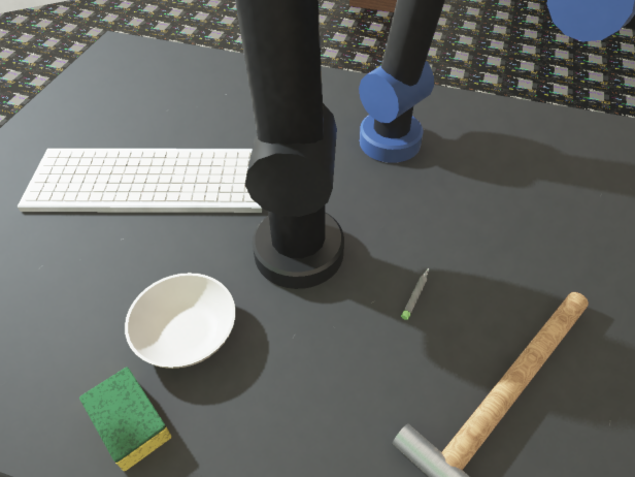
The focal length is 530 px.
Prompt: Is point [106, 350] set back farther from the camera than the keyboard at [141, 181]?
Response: no

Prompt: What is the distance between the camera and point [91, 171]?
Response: 0.821 m

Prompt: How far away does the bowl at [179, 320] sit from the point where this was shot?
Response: 0.662 m

